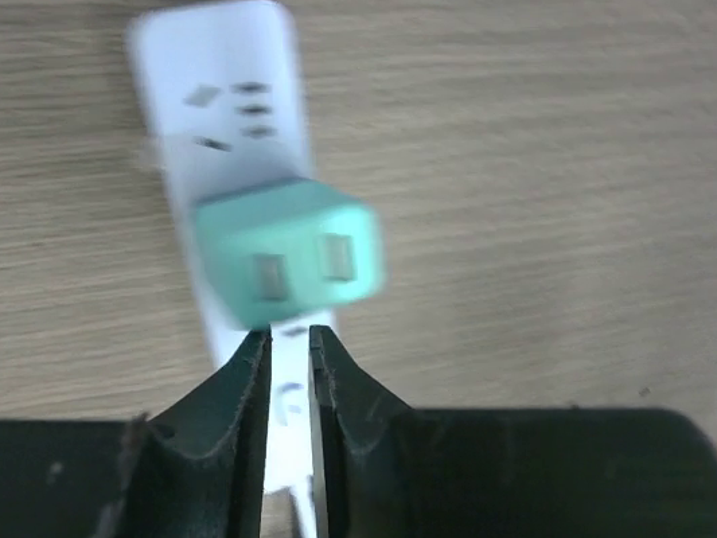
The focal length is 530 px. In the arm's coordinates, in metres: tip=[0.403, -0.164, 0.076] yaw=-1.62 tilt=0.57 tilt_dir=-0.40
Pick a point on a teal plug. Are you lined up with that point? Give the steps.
Teal plug: pixel (291, 248)
Where the gripper would land: (260, 263)
Gap right in the image ≈ -0.002 m
Gap up in the image ≈ 0.028 m
Image right, in the arm's axes = (cos(yaw), sin(yaw)) = (cos(-1.62), sin(-1.62)) = (-0.049, -0.999)
Image up, in the arm's axes = (-sin(yaw), cos(yaw)) = (0.999, -0.049)
Move = gap right * image right + gap up * image up = -0.002 * (-0.049, -0.999) + 0.028 * (0.999, -0.049) = (0.028, 0.001) m
Target = tip + move = (0.403, -0.164) + (0.028, 0.001) = (0.431, -0.163) m
Distance to move = sqrt(0.028^2 + 0.001^2) = 0.028 m
Lined up (within 0.02 m)? 0.028 >= 0.02, so no
